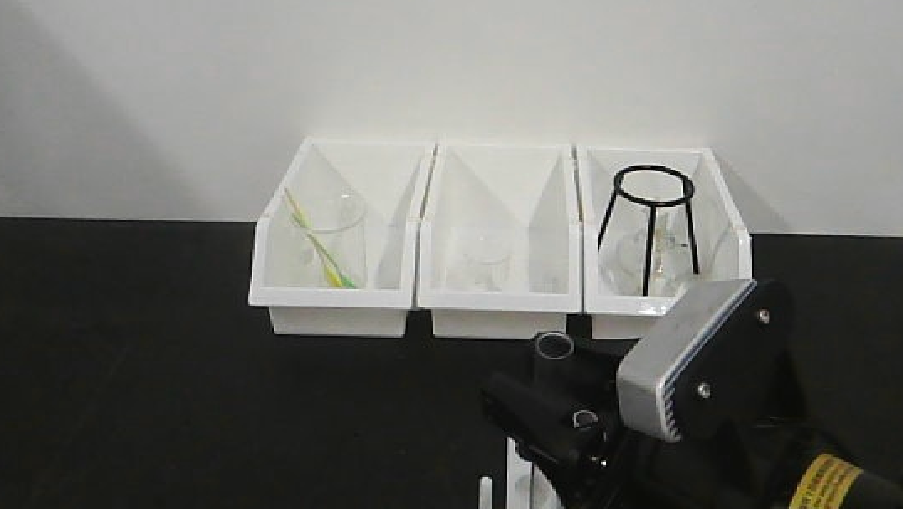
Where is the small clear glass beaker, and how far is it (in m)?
(487, 257), 0.927 m
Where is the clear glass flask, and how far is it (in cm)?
(670, 252), 86.1 cm
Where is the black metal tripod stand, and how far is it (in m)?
(673, 199), 0.947 m
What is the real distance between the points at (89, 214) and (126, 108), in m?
0.154
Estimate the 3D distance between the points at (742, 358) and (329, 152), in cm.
71.9
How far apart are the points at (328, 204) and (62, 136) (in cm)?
32.9
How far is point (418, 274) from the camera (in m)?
0.783
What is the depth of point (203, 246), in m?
0.969
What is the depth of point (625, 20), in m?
0.890
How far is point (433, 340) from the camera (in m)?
0.812
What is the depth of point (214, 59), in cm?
93.1
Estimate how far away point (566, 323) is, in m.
0.789
